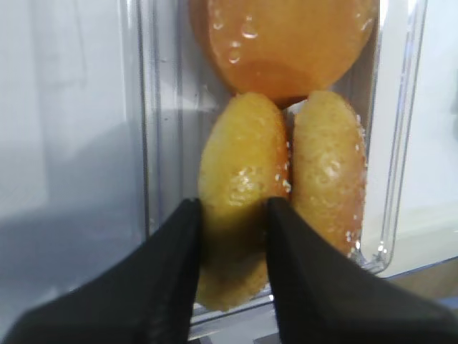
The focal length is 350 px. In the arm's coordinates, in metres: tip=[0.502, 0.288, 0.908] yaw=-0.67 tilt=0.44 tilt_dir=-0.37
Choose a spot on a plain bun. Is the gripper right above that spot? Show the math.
Plain bun: at (283, 43)
Going straight down, the gripper lands at: (233, 236)
Offset right in the image ≈ 0.046 m
Offset up in the image ≈ 0.067 m
Image right, in the arm's axes = (cos(yaw), sin(yaw)) = (cos(-0.67), sin(-0.67)) = (0.784, -0.621)
Image up, in the arm's axes = (-sin(yaw), cos(yaw)) = (0.621, 0.784)
Move = offset right × image right + offset up × image up = 0.046 × (0.784, -0.621) + 0.067 × (0.621, 0.784) = (0.078, 0.024) m
Goal = tip + move = (0.502, 0.288) + (0.078, 0.024) = (0.580, 0.312) m
Length of the move = √(0.078² + 0.024²) = 0.082 m
Lined up (within 0.02 m)? 0.082 ≥ 0.02, so no
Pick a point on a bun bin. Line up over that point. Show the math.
Bun bin: at (147, 143)
Going straight down, the gripper lands at: (233, 236)
Offset right in the image ≈ -0.013 m
Offset up in the image ≈ 0.019 m
Image right, in the arm's axes = (cos(yaw), sin(yaw)) = (cos(-0.67), sin(-0.67)) = (0.784, -0.621)
Image up, in the arm's axes = (-sin(yaw), cos(yaw)) = (0.621, 0.784)
Move = offset right × image right + offset up × image up = -0.013 × (0.784, -0.621) + 0.019 × (0.621, 0.784) = (0.002, 0.023) m
Goal = tip + move = (0.502, 0.288) + (0.002, 0.023) = (0.504, 0.311) m
Length of the move = √(0.002² + 0.023²) = 0.023 m
Lined up to begin with (within 0.02 m)? 0.023 ≥ 0.02, so no
